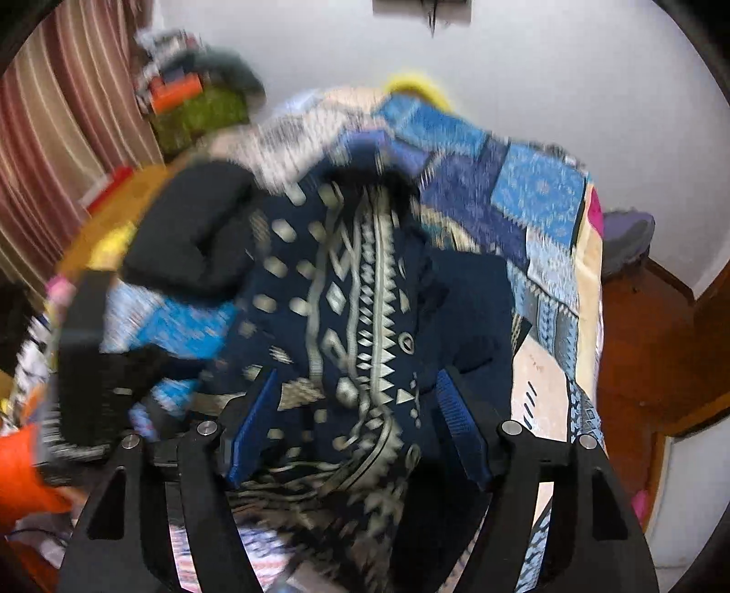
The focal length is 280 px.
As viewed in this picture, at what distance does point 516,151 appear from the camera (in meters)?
0.431

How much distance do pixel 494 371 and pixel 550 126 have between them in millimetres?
1268

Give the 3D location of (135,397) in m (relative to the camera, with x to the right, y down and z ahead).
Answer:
(-0.146, 0.064, 0.136)

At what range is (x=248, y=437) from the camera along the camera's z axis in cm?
7.5

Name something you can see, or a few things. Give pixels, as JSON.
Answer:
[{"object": "orange sleeve", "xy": [23, 474]}]

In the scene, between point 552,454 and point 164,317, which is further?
point 164,317

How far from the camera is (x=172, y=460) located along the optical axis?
0.060 meters

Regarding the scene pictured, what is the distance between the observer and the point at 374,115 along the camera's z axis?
0.493 metres

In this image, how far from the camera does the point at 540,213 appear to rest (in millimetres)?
431

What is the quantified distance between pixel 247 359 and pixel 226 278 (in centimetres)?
17.3

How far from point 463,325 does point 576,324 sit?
0.303 m

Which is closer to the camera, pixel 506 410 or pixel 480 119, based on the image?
pixel 506 410

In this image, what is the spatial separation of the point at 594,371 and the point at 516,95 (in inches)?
43.95

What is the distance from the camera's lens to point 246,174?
0.429 m

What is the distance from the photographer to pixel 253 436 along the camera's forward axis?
0.256 feet

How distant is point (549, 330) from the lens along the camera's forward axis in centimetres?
31.6

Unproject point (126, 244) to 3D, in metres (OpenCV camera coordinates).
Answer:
(-0.428, -0.106, 0.387)

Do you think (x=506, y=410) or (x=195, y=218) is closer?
(x=506, y=410)
